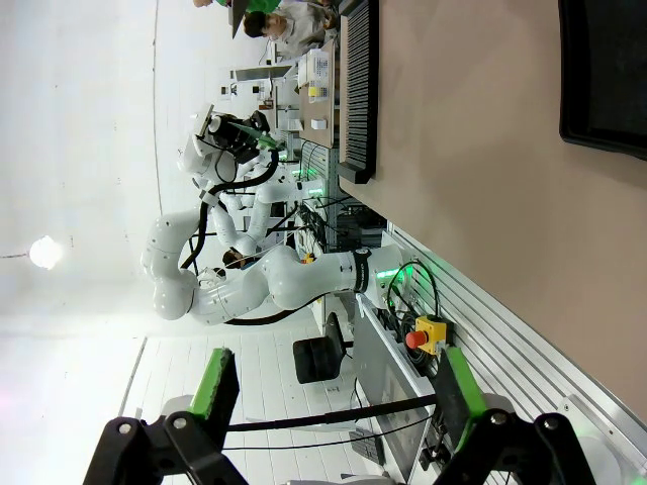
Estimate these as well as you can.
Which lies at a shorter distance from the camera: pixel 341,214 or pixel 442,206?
pixel 442,206
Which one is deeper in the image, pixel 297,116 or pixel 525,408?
pixel 297,116
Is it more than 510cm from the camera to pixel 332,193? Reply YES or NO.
NO
